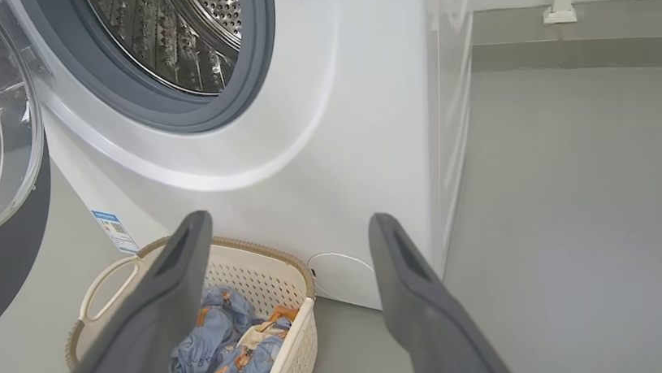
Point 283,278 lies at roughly 0.54 metres from the camera.
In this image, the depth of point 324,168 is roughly 0.43 metres.
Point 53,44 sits 0.47 metres from the camera.
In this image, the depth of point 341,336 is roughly 0.58 metres.
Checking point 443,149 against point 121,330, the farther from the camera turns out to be point 443,149.
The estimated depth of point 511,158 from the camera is 0.83 metres.
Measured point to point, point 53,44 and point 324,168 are 0.39 metres apart.
